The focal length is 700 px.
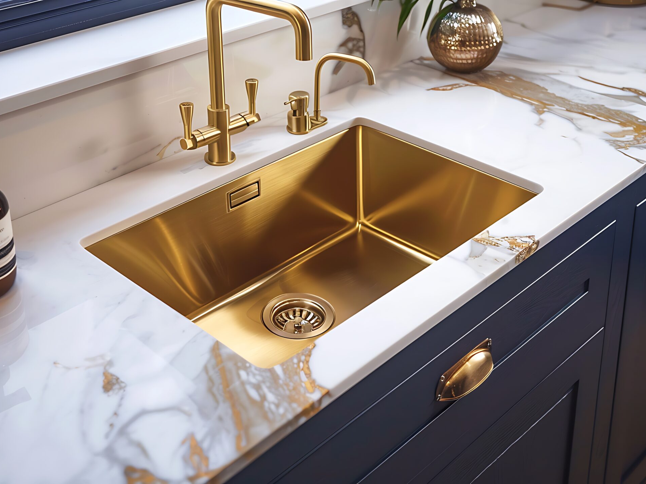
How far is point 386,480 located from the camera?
34.2 inches

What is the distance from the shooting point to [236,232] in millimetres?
1212

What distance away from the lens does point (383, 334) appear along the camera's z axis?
2.60 ft

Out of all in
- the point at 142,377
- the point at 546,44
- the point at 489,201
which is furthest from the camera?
the point at 546,44

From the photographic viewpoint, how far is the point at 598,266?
1.16 metres

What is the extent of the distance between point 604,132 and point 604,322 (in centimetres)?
34

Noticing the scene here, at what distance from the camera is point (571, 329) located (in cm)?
115

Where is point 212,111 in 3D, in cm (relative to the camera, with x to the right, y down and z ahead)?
(-18, -21, 113)

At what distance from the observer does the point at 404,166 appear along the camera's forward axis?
4.22 feet

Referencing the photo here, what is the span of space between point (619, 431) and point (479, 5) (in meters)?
0.95

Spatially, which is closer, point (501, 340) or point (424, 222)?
point (501, 340)

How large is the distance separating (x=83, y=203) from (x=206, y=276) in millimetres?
227

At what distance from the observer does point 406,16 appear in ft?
4.80

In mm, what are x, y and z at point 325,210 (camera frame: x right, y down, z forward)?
(4, -60, 1348)

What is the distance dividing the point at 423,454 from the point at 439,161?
0.53 metres

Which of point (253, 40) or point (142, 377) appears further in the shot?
point (253, 40)

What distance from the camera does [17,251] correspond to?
98 centimetres

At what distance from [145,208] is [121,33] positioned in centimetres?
34

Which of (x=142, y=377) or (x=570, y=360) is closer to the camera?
(x=142, y=377)

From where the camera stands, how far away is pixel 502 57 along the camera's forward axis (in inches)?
63.3

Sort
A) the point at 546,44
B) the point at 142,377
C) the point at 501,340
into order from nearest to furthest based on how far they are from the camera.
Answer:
the point at 142,377 < the point at 501,340 < the point at 546,44

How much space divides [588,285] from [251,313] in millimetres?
573

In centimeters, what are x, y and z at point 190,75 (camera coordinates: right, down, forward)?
(-22, -28, 118)
